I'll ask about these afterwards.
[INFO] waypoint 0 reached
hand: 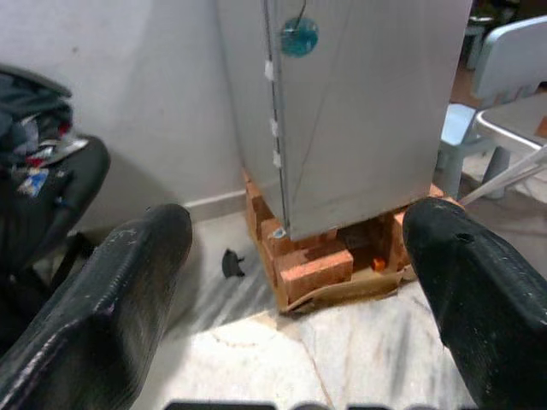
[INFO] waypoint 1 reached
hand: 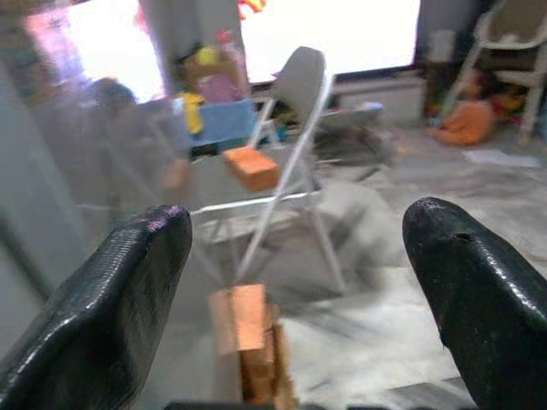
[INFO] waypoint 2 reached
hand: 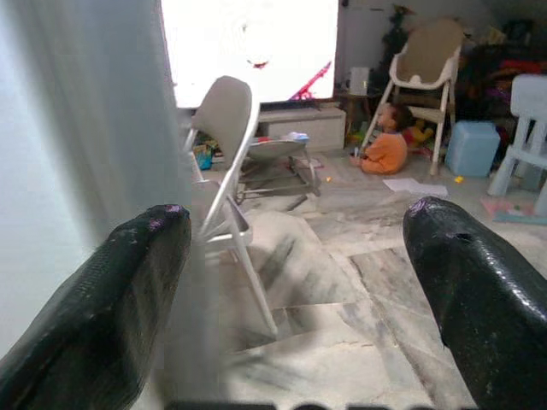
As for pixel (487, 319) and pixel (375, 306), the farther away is pixel (375, 306).
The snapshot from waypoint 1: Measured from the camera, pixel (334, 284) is 113.6 cm away.
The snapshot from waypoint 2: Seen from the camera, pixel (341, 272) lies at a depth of 130.1 cm.
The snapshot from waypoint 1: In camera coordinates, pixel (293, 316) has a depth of 104.1 cm.
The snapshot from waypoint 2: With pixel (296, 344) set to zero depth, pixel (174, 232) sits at -92.0 cm.
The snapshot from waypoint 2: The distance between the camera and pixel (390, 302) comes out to 116.8 cm.
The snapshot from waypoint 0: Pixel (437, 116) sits 84.7 cm from the camera.
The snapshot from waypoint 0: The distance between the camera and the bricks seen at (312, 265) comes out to 93.8 cm.
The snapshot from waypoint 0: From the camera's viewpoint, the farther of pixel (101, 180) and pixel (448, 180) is pixel (448, 180).
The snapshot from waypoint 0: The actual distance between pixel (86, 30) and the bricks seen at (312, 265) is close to 85.3 cm.
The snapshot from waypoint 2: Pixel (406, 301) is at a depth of 117.1 cm.
